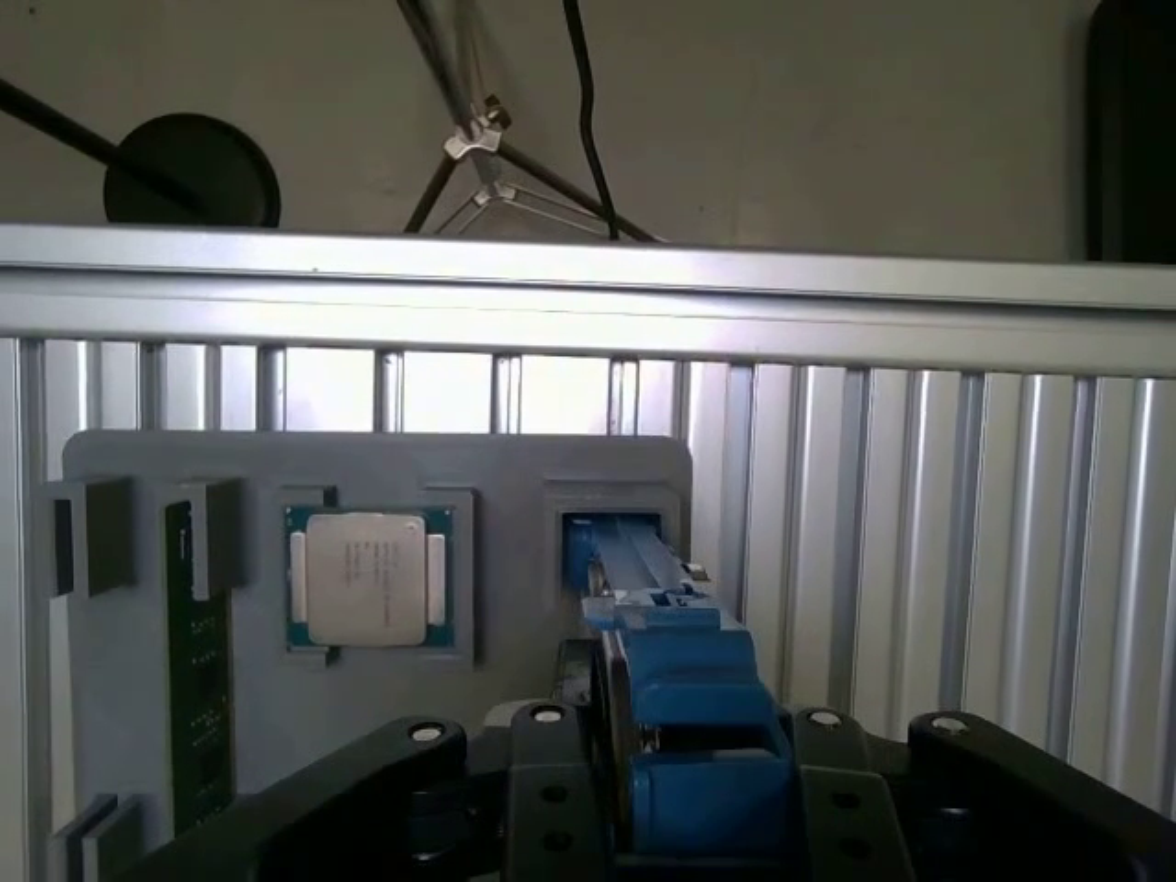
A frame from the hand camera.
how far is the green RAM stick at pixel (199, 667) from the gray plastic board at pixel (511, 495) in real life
approximately 11.3 cm
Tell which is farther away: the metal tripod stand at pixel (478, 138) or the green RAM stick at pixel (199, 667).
the metal tripod stand
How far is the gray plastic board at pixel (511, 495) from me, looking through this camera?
approximately 24.1 cm
